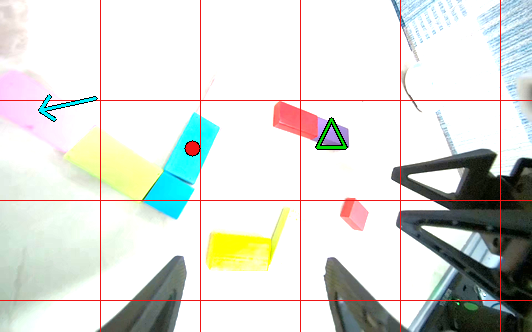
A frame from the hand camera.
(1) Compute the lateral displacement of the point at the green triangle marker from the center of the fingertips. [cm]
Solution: right 10.3
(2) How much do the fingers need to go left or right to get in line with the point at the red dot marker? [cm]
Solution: left 6.1
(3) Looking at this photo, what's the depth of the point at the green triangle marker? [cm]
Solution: 25.9
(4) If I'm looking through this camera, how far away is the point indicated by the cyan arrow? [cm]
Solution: 13.1
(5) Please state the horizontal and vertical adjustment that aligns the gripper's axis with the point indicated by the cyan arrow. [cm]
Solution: left 15.4, up 5.9
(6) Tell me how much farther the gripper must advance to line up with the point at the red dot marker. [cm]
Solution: 9.7
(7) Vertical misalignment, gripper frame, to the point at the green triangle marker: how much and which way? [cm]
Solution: up 0.3
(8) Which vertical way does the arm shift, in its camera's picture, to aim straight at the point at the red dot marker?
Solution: up
